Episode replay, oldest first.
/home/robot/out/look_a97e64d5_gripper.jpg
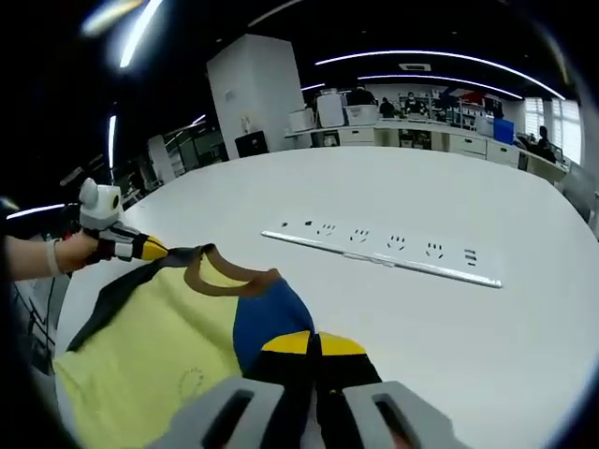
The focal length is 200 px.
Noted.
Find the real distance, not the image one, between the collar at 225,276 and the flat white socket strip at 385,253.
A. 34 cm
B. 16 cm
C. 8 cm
B.
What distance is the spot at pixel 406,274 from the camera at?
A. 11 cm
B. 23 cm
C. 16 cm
C.
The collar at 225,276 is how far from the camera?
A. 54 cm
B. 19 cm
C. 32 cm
B.
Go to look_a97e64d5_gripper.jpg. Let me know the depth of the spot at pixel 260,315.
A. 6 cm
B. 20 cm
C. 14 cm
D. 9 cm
C.
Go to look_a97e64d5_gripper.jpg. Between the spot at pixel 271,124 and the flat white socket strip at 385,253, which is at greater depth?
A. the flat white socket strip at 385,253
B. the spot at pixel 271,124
B.
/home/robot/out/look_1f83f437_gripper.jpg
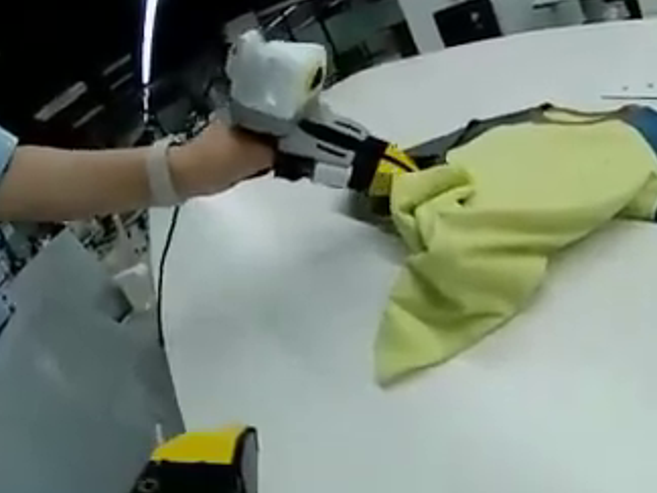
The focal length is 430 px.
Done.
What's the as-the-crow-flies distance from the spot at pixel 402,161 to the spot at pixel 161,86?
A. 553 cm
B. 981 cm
A.
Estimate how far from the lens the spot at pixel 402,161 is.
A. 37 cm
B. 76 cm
A.
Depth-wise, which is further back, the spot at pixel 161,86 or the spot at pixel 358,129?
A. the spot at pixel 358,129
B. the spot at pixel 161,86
B.
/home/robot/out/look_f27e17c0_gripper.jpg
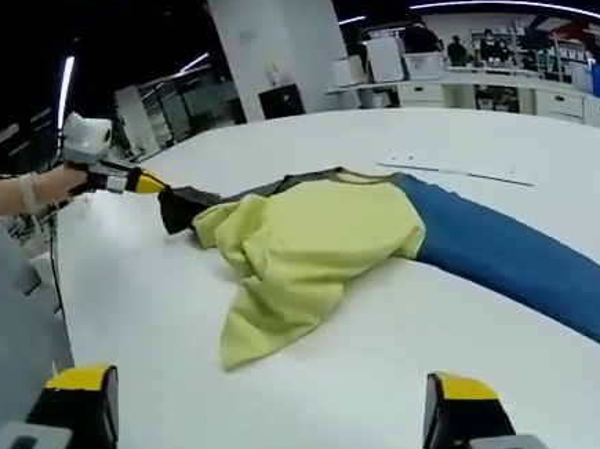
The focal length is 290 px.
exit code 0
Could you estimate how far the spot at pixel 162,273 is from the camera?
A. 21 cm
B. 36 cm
B.
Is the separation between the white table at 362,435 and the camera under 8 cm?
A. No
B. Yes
A.
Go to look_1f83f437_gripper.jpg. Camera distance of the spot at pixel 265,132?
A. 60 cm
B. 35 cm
B.
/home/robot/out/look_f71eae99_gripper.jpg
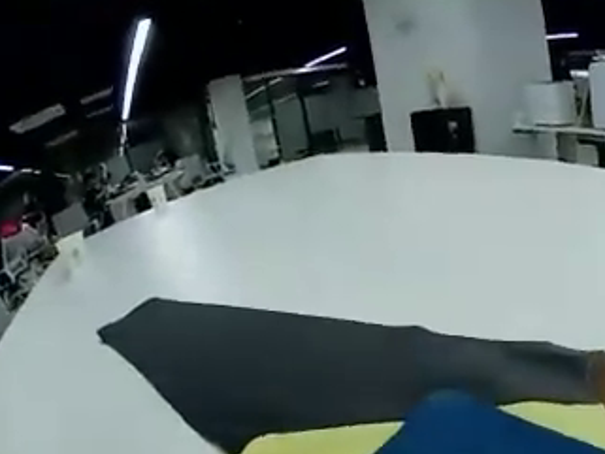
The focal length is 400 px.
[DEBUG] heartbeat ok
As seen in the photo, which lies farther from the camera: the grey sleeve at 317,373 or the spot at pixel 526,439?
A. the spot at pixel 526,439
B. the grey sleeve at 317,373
B.
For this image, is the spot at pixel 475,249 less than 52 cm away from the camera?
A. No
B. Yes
B.
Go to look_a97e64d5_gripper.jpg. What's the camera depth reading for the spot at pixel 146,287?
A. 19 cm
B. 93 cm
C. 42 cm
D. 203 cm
A.
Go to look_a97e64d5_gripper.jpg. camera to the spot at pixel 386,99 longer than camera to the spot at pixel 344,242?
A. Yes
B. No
A.
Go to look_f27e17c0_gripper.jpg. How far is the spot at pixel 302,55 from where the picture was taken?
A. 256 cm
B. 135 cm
A.
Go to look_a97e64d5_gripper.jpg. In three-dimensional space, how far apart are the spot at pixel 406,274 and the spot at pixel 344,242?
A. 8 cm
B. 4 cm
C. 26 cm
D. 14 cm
A.
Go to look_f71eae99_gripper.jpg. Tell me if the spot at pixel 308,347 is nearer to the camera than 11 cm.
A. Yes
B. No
B.
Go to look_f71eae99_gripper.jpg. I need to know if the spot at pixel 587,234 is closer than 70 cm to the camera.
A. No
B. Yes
B.
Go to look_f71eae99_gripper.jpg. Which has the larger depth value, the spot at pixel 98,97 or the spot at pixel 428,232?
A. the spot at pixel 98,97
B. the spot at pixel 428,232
A.
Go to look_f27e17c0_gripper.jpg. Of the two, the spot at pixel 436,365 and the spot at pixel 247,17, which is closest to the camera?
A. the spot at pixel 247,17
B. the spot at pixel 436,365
B.
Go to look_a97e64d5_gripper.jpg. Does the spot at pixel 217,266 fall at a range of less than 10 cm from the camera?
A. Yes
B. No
B.
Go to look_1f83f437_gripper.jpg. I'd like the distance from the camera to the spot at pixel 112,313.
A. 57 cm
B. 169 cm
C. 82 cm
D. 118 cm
B.
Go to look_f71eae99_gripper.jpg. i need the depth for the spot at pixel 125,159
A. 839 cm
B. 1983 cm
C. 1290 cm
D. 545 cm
D.
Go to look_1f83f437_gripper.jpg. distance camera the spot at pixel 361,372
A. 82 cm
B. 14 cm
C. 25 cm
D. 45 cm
C.
